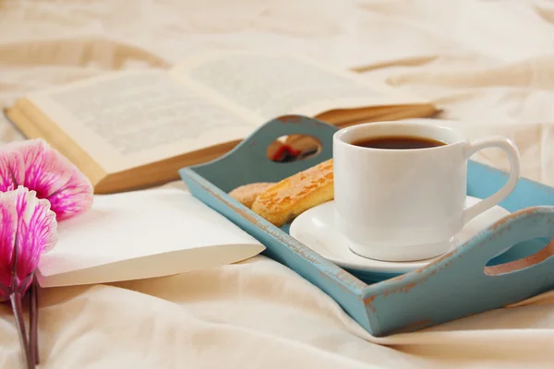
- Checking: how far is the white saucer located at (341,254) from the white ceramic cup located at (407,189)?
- 2.4 inches.
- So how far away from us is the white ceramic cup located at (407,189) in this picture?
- 21.7 inches.
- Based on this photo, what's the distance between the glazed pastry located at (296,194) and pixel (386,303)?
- 6.1 inches.
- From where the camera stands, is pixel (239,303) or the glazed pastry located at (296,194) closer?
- Pixel (239,303).
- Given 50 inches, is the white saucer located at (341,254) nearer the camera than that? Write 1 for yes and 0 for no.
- 1
